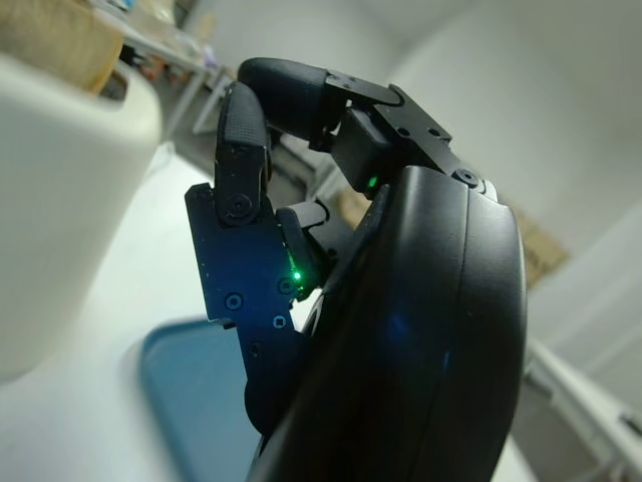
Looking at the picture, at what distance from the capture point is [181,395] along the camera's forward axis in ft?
0.752

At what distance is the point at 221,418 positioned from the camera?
233mm

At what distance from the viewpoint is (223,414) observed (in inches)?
9.34

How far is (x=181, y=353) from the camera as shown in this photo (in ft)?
0.837

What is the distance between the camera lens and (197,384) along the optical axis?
0.243 metres

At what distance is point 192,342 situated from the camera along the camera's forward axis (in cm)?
27.0

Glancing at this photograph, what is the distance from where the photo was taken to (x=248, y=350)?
0.248ft
